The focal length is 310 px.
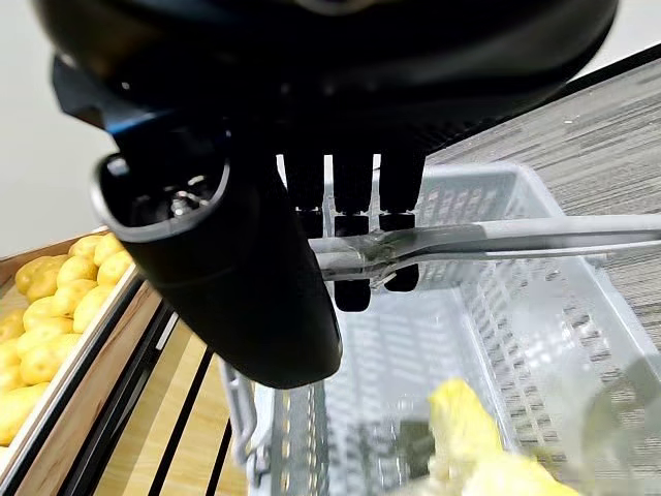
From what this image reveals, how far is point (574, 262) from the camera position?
0.252 metres

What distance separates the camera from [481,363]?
38.2cm

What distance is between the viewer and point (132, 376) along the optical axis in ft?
1.395

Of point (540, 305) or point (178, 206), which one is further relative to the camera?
point (540, 305)

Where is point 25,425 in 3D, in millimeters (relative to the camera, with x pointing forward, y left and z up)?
(311, 307, -170)

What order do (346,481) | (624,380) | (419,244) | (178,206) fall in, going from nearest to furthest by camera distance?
(178,206) < (419,244) < (624,380) < (346,481)

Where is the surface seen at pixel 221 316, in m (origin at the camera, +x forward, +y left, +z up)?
(0.065, 0.022, -0.012)

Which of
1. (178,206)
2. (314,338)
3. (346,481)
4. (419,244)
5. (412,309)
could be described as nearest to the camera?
(178,206)

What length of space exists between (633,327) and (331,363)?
243 millimetres

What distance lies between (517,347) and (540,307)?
56mm

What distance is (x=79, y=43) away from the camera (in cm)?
4.5

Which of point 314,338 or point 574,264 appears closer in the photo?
point 314,338

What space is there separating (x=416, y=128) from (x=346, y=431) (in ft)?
1.180

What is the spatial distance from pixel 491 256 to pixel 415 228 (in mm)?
31

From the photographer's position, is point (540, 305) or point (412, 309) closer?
point (540, 305)

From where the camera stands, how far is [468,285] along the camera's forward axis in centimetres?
41.7

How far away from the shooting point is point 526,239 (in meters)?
0.115

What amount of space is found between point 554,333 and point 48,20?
35.3 centimetres

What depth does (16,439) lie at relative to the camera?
0.991 feet

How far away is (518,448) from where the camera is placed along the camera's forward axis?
30.6 cm

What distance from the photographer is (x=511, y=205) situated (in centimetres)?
33.8

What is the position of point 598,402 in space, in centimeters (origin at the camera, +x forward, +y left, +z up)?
(23.3, -20.2, -10.9)

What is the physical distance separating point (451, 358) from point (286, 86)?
1.353 ft
